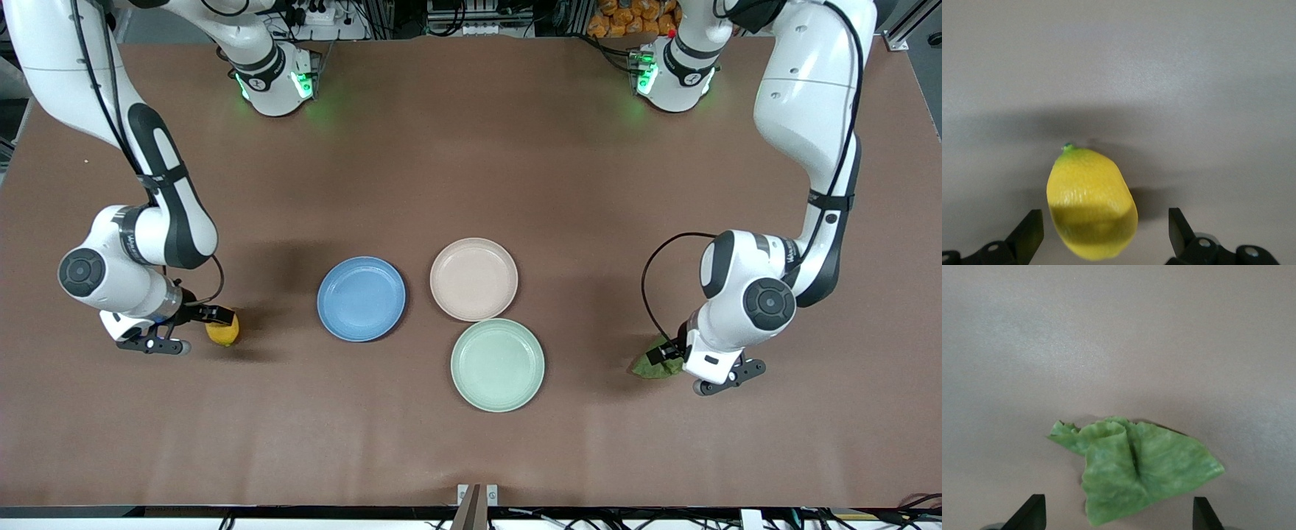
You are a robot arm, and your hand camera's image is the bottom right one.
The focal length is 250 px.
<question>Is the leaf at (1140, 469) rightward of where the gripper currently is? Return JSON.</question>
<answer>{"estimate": true}</answer>
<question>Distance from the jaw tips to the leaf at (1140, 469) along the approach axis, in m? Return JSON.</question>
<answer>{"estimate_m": 0.045}</answer>
